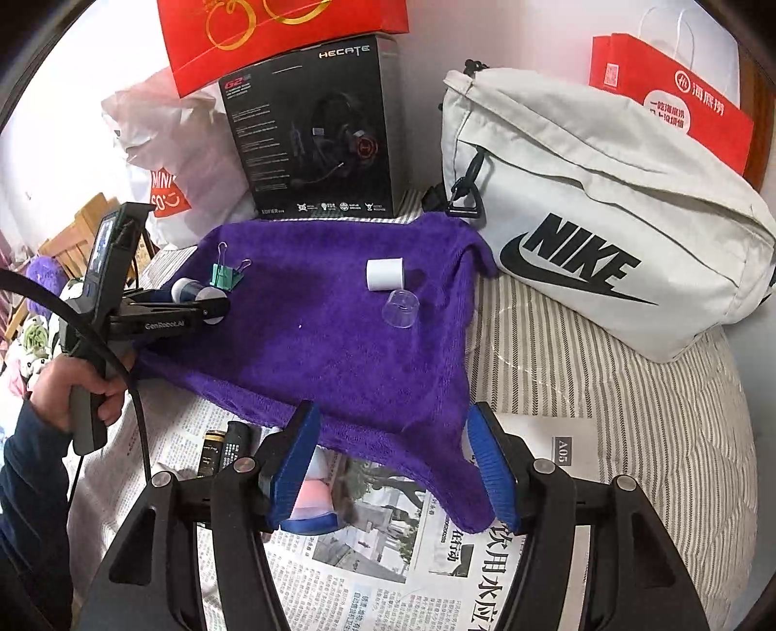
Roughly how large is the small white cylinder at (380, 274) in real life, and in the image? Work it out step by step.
Physical size ≈ 3.3 cm
Edges: (366, 275), (403, 274)
Size in pixels = √((403 - 366)² + (275 - 274)²) = 37 px
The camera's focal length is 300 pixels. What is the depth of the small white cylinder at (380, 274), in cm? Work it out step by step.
Depth = focal length × physical size / size in pixels = 300 × 3.3 / 37 = 26.8 cm
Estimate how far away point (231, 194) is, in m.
0.35
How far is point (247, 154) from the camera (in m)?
0.31
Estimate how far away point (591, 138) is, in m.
0.17
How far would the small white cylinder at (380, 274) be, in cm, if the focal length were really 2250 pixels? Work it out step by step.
Depth = focal length × physical size / size in pixels = 2250 × 3.3 / 37 = 200.7 cm
